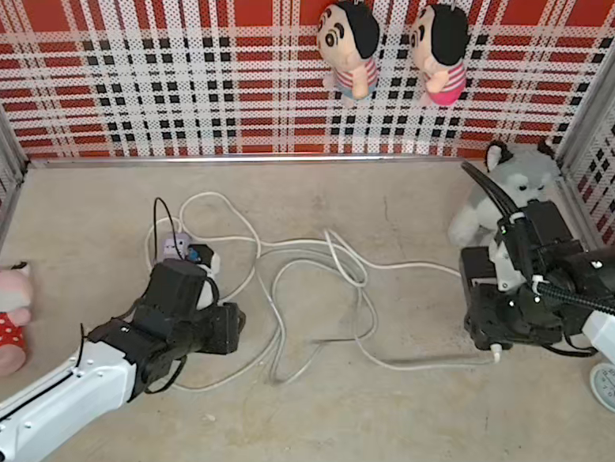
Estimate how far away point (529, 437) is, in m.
0.861
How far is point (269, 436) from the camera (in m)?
0.878
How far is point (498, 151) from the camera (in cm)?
95.0
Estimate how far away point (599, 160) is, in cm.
117.4
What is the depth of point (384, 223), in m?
1.147
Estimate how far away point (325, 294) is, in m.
1.021
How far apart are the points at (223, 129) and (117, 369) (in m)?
0.749
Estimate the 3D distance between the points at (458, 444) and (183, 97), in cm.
80.2
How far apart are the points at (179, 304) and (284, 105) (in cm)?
62.8
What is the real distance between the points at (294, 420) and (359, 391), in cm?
11.2
